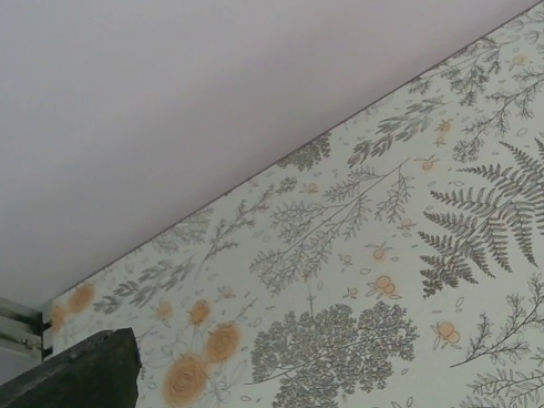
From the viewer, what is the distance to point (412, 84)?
446 millimetres

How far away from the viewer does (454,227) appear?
0.356 m

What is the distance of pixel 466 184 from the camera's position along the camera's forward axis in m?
0.368

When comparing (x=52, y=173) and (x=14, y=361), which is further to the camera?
(x=14, y=361)

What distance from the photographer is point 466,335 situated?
0.315 meters

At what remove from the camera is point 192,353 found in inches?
16.25

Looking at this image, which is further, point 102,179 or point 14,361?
point 14,361

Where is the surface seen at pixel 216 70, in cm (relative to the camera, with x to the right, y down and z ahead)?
(-4.4, -11.0, 40.2)

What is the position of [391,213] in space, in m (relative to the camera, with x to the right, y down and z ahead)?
(0.099, 0.008, 0.388)

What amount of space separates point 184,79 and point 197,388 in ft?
0.803

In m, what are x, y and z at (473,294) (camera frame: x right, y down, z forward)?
(0.143, 0.065, 0.325)

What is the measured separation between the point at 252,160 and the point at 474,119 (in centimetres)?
21.5

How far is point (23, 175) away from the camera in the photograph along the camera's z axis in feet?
1.396

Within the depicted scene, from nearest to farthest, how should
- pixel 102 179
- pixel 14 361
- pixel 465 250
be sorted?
1. pixel 465 250
2. pixel 102 179
3. pixel 14 361

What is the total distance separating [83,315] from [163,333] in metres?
0.100

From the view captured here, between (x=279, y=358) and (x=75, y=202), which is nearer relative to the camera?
(x=279, y=358)

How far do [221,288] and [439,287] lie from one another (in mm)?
188

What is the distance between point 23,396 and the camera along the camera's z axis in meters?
0.074

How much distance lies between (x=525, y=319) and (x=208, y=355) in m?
0.245

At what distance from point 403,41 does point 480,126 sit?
0.110 meters

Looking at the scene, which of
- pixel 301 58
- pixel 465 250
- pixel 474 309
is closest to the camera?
pixel 474 309

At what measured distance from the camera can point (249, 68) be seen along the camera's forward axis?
1.340 ft

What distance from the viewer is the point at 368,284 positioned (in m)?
0.367
